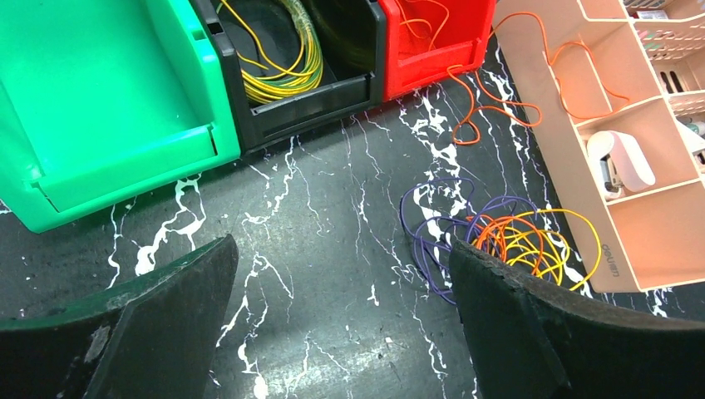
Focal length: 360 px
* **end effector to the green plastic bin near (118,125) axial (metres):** 0.112
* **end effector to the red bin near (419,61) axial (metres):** 0.190
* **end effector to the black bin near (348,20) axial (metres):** 0.193
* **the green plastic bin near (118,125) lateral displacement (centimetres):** left: 15.1
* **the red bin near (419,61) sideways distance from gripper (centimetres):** right: 6.1
